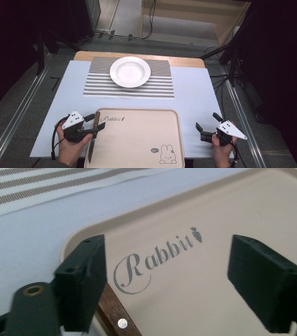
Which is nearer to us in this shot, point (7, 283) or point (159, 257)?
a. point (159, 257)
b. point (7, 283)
b
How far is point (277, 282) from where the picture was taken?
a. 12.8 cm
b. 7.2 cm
b
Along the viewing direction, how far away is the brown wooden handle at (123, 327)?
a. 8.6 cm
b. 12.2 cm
b
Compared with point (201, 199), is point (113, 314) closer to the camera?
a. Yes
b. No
a
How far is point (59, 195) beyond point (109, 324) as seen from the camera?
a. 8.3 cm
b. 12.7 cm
a
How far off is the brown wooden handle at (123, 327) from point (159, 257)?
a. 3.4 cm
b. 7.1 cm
b
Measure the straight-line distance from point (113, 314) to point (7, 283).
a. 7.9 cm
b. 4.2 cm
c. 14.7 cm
a
